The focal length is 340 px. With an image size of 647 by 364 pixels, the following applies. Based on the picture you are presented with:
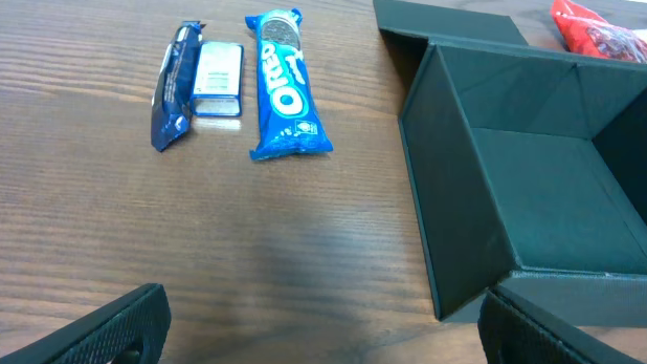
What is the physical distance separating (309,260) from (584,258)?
0.201 m

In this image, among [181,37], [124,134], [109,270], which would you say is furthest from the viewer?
[181,37]

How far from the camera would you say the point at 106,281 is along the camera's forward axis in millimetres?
196

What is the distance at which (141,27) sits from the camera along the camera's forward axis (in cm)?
34.8

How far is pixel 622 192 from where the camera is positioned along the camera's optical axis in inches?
11.51

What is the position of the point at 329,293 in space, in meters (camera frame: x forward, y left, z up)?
(0.210, -0.004, -0.068)

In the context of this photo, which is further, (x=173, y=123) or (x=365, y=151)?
(x=365, y=151)

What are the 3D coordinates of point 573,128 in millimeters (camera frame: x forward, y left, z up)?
(312, -231, 49)

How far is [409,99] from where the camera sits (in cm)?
29.2

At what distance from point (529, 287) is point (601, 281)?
0.030 metres

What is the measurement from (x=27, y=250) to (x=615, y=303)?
0.332 meters

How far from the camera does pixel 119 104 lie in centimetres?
28.1

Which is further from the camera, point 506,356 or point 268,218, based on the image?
point 268,218

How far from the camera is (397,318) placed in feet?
0.676

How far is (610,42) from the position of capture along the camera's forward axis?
413 millimetres

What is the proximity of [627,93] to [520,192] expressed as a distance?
0.122 metres

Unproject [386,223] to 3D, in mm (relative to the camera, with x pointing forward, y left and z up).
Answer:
(246, -46, -30)

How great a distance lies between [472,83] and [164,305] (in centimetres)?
27.2

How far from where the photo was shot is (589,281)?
151 mm

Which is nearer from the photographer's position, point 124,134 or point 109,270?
point 109,270

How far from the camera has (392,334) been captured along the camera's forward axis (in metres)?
0.200

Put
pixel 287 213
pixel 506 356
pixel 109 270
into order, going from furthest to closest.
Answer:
pixel 287 213 > pixel 109 270 > pixel 506 356

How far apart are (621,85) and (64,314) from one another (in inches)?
16.50
